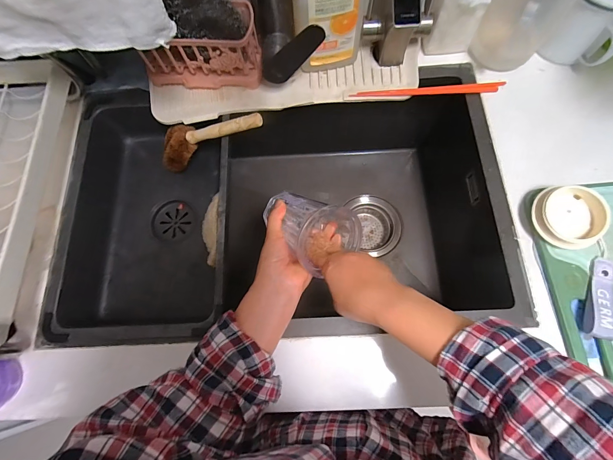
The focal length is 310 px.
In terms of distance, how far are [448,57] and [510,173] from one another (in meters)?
0.23

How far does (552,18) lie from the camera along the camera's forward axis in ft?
1.43

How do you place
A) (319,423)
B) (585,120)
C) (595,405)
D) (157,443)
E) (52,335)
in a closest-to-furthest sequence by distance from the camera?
(595,405), (157,443), (319,423), (52,335), (585,120)

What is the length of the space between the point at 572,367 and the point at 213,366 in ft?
0.95

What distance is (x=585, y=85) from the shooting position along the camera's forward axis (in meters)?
0.51

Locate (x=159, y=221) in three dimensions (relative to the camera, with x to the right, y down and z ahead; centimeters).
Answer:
(-26.4, -1.5, 55.1)

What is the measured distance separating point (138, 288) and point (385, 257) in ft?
1.55

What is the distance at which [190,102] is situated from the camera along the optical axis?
1.664 feet

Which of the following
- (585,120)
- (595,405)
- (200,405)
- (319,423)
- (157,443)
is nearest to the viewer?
(595,405)

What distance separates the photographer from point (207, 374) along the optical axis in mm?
292

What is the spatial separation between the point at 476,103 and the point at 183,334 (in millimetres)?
561

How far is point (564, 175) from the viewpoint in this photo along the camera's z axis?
0.45 meters

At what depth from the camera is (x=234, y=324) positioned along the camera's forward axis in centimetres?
31.5

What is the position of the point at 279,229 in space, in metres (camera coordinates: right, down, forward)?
(-0.033, 0.000, 0.374)

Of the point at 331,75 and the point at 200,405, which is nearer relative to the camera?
the point at 200,405

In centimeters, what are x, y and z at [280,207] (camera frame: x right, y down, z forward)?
(-3.2, -2.8, 38.3)

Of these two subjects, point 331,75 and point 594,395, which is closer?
point 594,395

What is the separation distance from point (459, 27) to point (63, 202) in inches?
26.04

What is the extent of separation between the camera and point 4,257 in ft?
1.15

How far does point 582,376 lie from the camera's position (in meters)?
0.20

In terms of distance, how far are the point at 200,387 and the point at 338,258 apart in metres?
0.19

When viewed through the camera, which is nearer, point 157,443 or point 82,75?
point 157,443

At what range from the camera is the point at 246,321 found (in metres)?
0.33
